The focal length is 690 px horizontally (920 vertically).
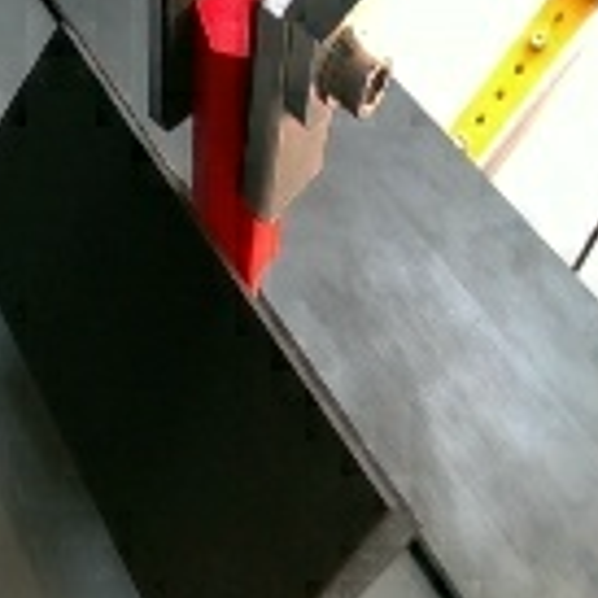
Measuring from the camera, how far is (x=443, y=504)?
363mm

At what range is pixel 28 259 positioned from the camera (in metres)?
0.160

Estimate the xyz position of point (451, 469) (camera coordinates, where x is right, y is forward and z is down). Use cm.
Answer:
(7.8, 37.4, 6.6)

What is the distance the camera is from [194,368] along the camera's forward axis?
14.2 centimetres

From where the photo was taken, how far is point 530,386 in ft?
1.350

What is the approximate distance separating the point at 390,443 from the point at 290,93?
0.905 feet

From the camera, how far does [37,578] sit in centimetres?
11.6

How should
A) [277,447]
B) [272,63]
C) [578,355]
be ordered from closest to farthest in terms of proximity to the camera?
[272,63]
[277,447]
[578,355]

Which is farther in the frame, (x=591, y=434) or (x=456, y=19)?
(x=456, y=19)

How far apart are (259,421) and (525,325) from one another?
33.0 centimetres

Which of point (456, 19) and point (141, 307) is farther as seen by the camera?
point (456, 19)

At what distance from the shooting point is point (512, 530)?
0.365 meters

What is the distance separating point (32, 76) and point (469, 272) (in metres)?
0.328

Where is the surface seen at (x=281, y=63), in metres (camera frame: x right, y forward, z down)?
(-0.003, 0.112, -0.029)

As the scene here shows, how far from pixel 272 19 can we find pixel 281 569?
0.075 meters

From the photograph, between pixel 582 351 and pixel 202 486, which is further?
pixel 582 351

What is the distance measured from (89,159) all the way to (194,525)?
0.069 m

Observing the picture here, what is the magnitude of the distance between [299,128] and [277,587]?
0.064 metres

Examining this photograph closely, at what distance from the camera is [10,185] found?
0.541 ft

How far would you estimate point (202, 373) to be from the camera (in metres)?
0.141

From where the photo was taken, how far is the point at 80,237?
156mm

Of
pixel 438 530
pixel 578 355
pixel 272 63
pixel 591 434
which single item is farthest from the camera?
pixel 578 355

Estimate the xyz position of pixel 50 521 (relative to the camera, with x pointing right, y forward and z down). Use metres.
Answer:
(-0.049, 0.129, 0.033)
